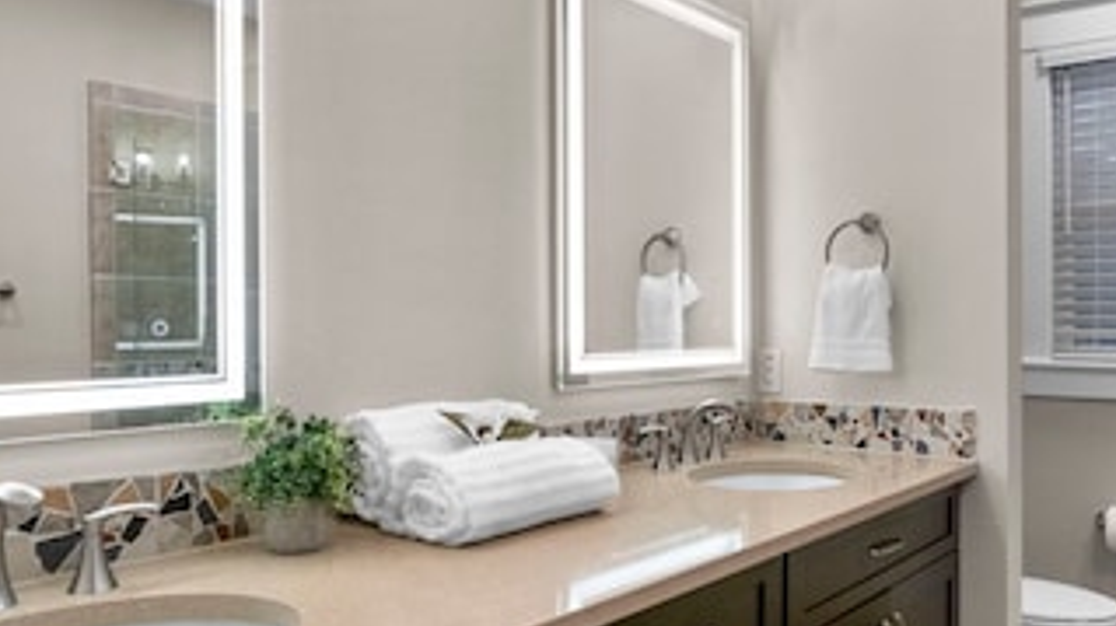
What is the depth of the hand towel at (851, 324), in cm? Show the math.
Opposite edges: (851, 266), (851, 373)
Actual size ~ 25.1 cm
Size in pixels = 373 - 266 = 107 px
Focal length ~ 980 px
Distance from the camera = focal length * actual size / size in pixels = 980 * 25.1 / 107 = 229.9 cm
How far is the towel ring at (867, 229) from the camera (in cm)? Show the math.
Opposite edges: (823, 244), (891, 244)
Actual size ~ 16.3 cm
Size in pixels = 891 - 823 = 68 px
Distance from the camera = focal length * actual size / size in pixels = 980 * 16.3 / 68 = 234.9 cm
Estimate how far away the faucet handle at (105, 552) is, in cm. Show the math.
Opposite edges: (128, 502), (78, 596)
Actual size ~ 12.6 cm
Size in pixels = sqrt((128 - 78)**2 + (596 - 502)**2) = 106 px
Distance from the camera = focal length * actual size / size in pixels = 980 * 12.6 / 106 = 116.5 cm
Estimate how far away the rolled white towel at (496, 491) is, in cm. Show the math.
Opposite edges: (397, 514), (615, 460)
Actual size ~ 32.9 cm
Size in pixels = sqrt((615 - 397)**2 + (514 - 460)**2) = 225 px
Distance from the camera = focal length * actual size / size in pixels = 980 * 32.9 / 225 = 143.3 cm
